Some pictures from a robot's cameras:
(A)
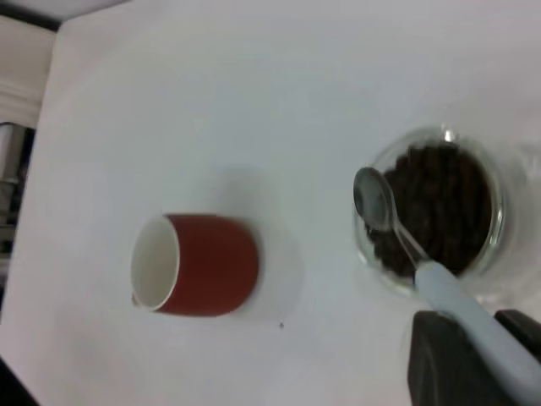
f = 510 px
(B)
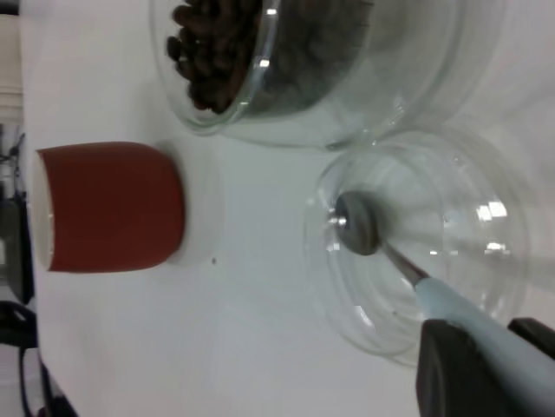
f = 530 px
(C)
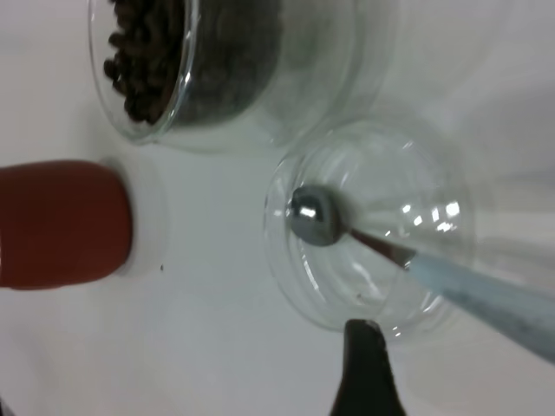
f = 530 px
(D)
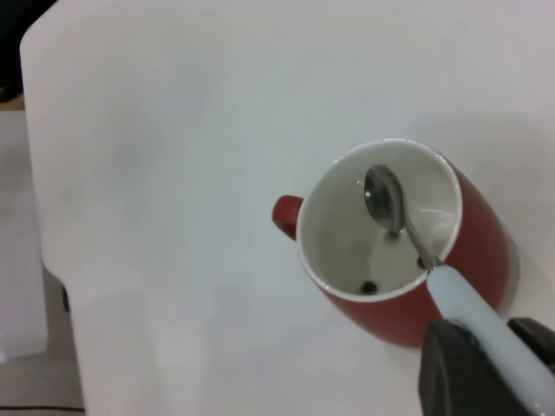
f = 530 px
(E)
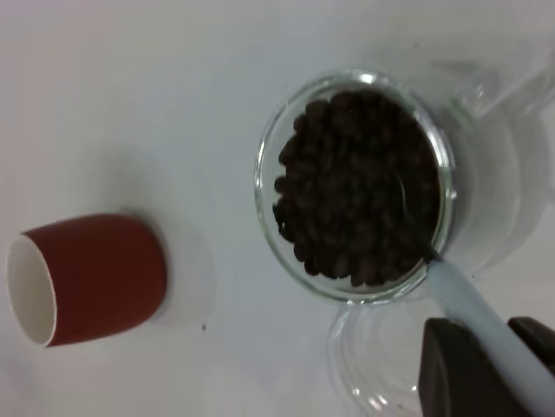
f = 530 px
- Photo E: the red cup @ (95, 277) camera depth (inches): 14.0
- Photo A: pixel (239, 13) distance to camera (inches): 20.9
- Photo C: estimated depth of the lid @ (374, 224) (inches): 8.1
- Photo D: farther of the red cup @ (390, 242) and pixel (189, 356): pixel (189, 356)
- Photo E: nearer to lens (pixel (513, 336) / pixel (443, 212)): pixel (513, 336)
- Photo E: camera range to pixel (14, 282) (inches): 15.1
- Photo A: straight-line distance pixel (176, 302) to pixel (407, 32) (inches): 10.7
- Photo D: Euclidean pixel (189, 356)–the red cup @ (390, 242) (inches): 6.9
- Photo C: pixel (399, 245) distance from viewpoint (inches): 7.8
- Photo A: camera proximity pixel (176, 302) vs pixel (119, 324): pixel (176, 302)
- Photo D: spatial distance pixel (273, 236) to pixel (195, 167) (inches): 4.3
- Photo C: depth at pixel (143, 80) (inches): 7.9
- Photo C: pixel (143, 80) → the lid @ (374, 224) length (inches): 4.1
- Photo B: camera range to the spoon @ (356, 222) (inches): 8.5
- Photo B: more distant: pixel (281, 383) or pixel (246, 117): pixel (281, 383)
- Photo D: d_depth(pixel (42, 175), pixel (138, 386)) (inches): 6.8
